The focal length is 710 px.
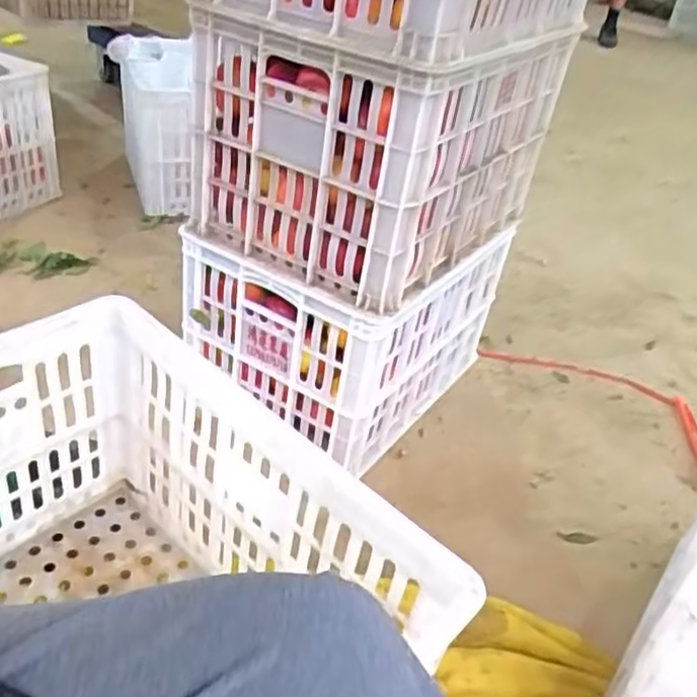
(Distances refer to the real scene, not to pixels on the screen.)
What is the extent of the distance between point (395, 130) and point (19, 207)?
1.180 metres

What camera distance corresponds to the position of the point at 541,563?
39.57 inches

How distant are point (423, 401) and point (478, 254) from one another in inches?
11.02

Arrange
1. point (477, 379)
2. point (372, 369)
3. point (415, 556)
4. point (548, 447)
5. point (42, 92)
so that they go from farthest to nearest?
point (42, 92), point (477, 379), point (548, 447), point (372, 369), point (415, 556)

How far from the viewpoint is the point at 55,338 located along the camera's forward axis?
2.381 feet

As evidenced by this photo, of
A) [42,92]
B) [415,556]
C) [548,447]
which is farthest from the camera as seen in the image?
[42,92]

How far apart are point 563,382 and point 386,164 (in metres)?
0.732

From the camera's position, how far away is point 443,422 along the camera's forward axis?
1.234 metres

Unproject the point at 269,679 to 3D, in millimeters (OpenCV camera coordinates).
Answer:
(-34, 144, 304)

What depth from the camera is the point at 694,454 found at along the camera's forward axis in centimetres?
125.4

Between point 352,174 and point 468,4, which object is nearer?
point 468,4

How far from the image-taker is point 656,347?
4.943 feet

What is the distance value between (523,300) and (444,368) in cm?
45.2

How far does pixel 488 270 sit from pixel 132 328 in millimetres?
672

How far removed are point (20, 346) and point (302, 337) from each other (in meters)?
0.384

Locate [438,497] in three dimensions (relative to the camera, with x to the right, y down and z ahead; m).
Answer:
(0.137, 0.229, 1.088)

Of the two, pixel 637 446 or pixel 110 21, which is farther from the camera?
pixel 110 21

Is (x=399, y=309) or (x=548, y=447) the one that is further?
(x=548, y=447)

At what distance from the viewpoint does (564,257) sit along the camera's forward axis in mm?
1775

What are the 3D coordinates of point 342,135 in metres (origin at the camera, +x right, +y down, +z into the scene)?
(-0.007, -0.246, 0.838)

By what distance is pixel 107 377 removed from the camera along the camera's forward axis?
32.20 inches

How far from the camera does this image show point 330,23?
0.802 meters

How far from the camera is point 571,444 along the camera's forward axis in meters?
1.222
